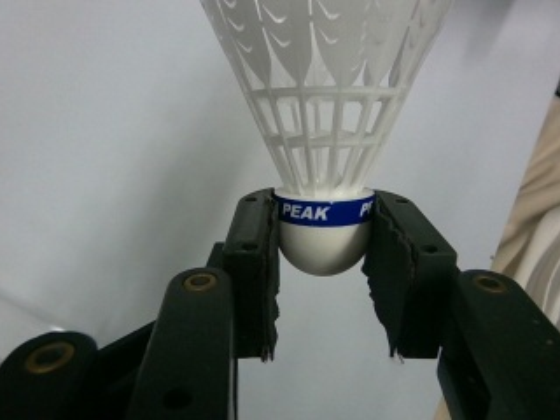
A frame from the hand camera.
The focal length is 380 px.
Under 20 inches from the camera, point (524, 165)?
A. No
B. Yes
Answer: B. Yes
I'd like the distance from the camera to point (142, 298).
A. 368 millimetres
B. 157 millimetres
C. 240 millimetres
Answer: C. 240 millimetres
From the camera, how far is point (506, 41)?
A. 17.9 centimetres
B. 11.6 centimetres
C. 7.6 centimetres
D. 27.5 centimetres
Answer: D. 27.5 centimetres
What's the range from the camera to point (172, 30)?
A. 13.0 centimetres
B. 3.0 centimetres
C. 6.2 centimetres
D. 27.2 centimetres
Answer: D. 27.2 centimetres
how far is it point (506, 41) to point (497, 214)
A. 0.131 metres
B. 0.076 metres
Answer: A. 0.131 metres
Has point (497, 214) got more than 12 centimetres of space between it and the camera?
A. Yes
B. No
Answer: A. Yes
